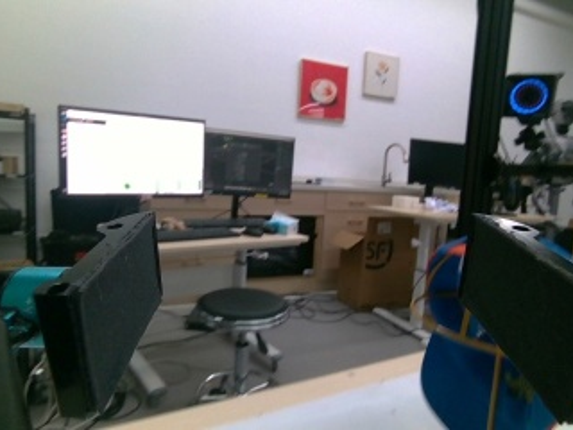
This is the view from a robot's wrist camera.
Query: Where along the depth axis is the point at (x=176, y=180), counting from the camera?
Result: 1.75m
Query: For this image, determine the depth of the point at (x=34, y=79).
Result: 2.54m
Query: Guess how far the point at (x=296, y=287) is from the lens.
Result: 2.97m
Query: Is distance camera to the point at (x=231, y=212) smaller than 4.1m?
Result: yep
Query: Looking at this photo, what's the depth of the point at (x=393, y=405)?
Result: 0.52m
